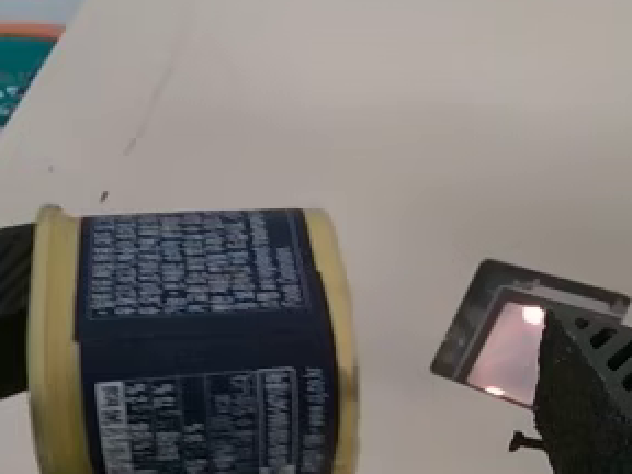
Between pixel (84, 376) and pixel (429, 279), the nearer to the camera turns out to be pixel (84, 376).
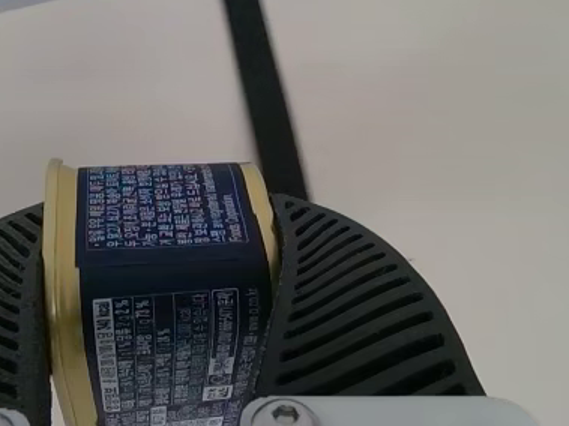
Between pixel (251, 122) and pixel (143, 273), the nearer to the camera turns out to be pixel (143, 273).
